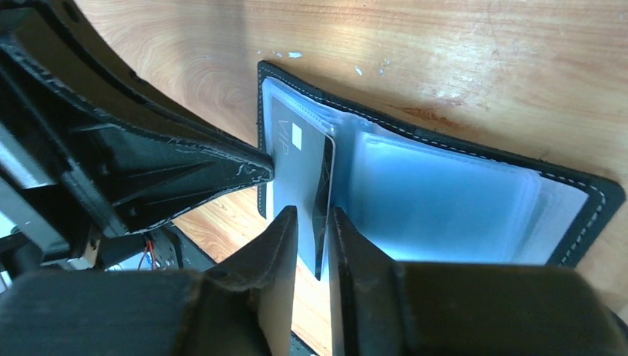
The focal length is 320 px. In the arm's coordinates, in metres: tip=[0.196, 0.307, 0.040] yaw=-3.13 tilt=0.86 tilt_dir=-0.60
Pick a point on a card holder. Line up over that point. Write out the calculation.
Card holder: pixel (448, 199)
Spot straight below the gripper: (310, 208)
Error right in the picture: about 0.061 m
Error up in the picture: about 0.025 m
Picture right, in the arm's axes = (cos(yaw), sin(yaw)) = (cos(-3.13), sin(-3.13)) = (-1.000, -0.012)
Picture up, in the arm's axes = (-sin(yaw), cos(yaw)) = (0.012, -1.000)
Move = error right * picture right + error up * picture up = 0.061 * (-1.000, -0.012) + 0.025 * (0.012, -1.000) = (-0.061, -0.026) m
Target = tip + move = (0.196, 0.307) + (-0.061, -0.026) = (0.135, 0.281) m
Distance to move = sqrt((-0.061)^2 + (-0.026)^2) = 0.066 m
Lined up before moving (within 0.02 m)? 0.066 >= 0.02, so no
